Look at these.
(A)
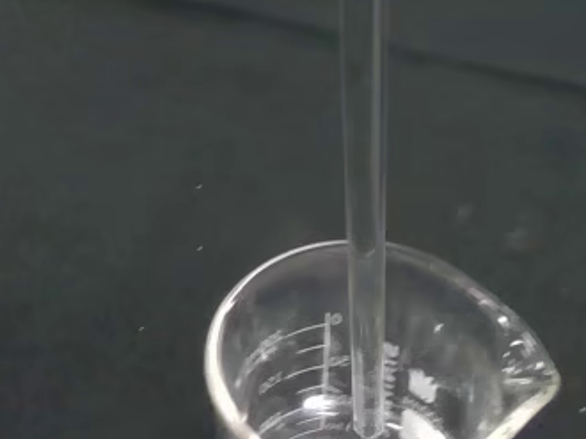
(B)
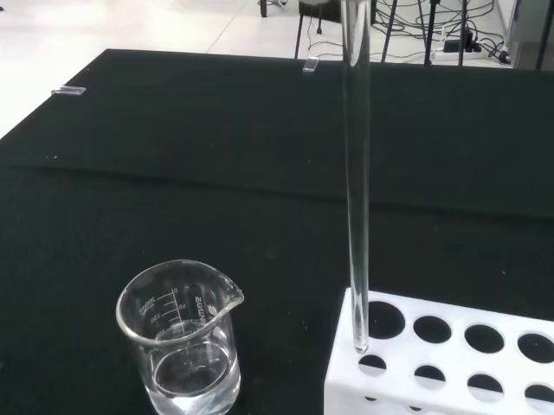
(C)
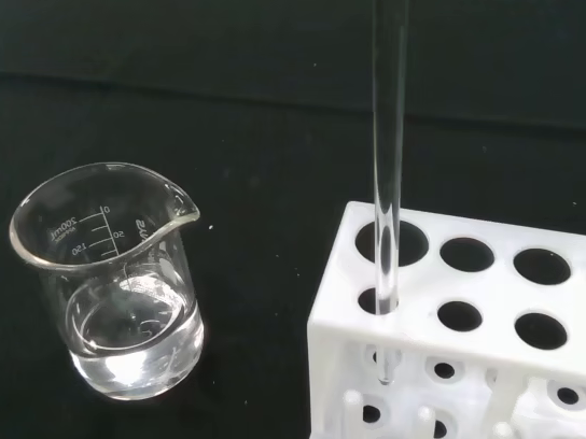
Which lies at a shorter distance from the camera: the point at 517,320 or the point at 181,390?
the point at 517,320

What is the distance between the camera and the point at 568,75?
around 20.5 inches

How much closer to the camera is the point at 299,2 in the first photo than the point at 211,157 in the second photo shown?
4.6 inches

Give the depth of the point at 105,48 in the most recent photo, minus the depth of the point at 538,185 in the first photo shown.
6.3 inches

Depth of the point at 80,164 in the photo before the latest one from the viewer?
around 24.2 inches

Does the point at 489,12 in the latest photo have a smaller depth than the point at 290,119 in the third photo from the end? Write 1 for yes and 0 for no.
0

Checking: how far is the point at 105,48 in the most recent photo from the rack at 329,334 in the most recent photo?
around 16.7 inches

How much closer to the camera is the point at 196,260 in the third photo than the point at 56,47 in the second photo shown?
89.0 inches

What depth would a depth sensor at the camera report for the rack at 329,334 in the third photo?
around 9.6 inches

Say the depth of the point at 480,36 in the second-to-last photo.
around 101.2 inches

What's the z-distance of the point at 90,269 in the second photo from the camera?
around 19.0 inches

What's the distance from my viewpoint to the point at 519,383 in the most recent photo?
around 9.2 inches

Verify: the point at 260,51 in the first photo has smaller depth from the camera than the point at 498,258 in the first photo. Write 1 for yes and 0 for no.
0

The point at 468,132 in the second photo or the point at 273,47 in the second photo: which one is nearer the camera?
the point at 468,132 in the second photo

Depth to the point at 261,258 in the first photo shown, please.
around 15.3 inches

